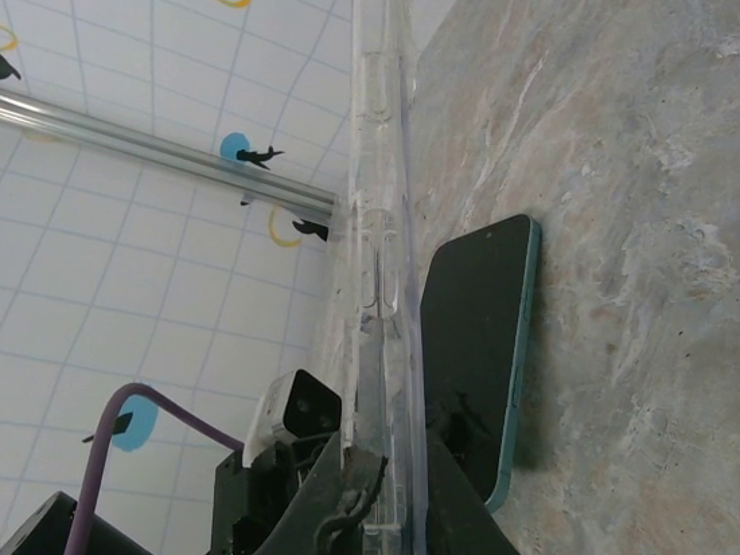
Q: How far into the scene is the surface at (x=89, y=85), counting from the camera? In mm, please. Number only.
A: 691
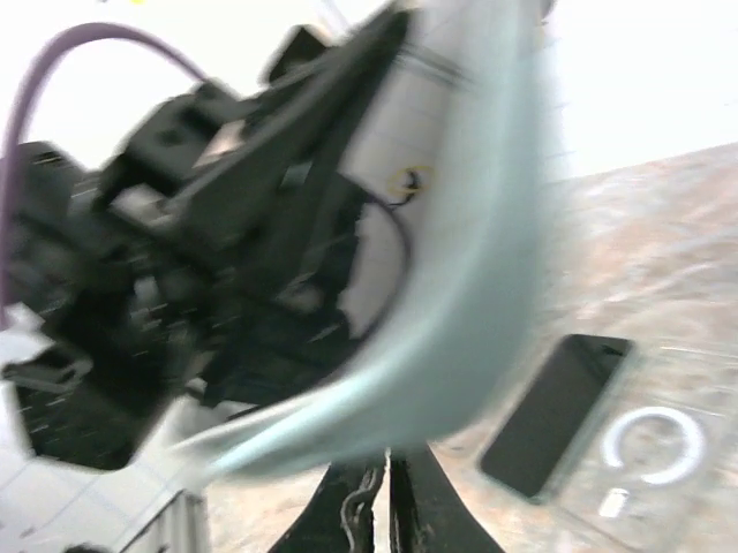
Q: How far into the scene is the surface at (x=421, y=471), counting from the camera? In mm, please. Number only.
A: 72
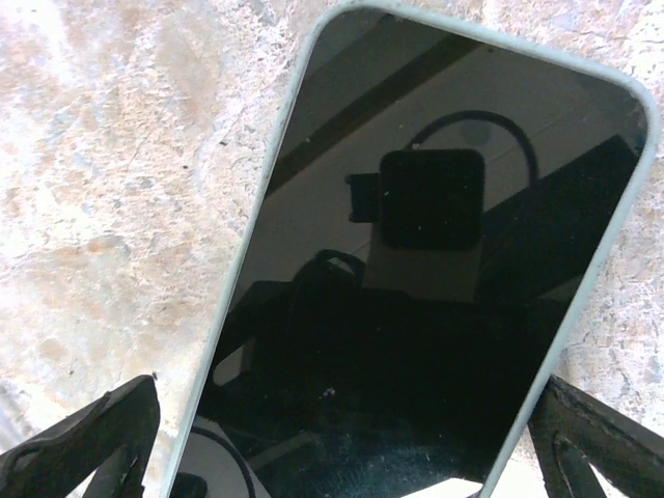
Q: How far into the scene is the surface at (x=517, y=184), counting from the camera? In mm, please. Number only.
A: 85
